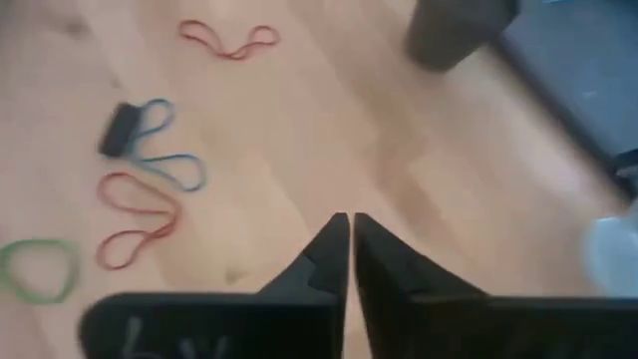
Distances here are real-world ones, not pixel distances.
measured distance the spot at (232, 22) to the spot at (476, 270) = 41.6 centimeters
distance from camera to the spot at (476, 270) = 35.0 centimeters
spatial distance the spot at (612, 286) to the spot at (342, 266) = 45.3 centimeters
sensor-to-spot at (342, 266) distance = 7.0 centimeters
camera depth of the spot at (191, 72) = 37.6 centimeters
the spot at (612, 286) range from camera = 36.4 centimeters
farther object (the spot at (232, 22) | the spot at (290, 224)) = The spot at (232, 22)
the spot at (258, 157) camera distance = 35.3 centimeters
